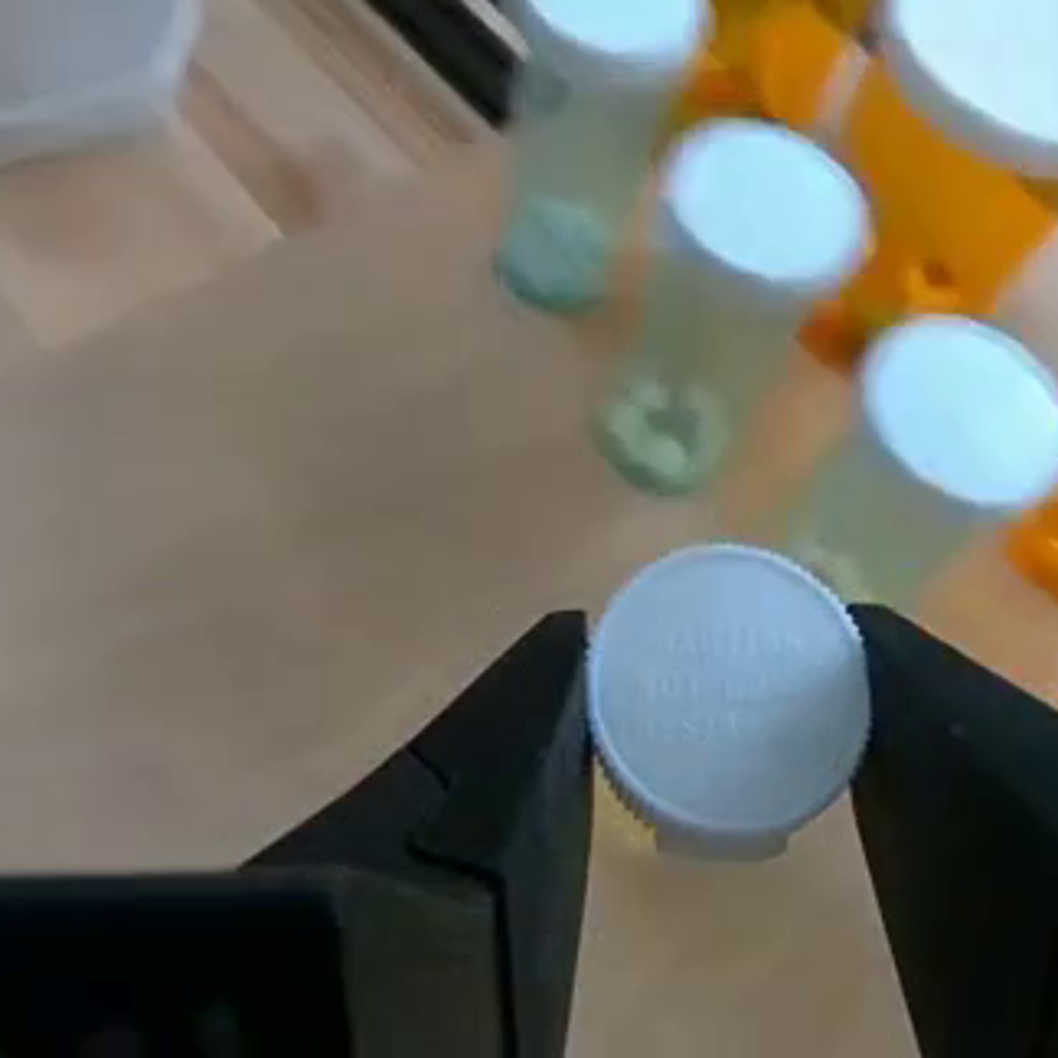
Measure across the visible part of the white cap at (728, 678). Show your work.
Actual size ≈ 2.7 cm
Edge pixels: (728, 543), (728, 857)
Apparent size = 857 − 543 = 314 px
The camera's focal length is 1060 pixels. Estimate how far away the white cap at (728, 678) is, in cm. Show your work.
Depth = focal length × actual size ÷ apparent size = 1060 × 2.7 ÷ 314 = 9.1 cm
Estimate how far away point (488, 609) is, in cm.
16.4
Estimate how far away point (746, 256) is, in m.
0.130
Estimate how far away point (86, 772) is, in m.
0.143
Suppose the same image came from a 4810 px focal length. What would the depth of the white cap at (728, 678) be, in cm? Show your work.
Depth = focal length × actual size ÷ apparent size = 4810 × 2.7 ÷ 314 = 41.4 cm
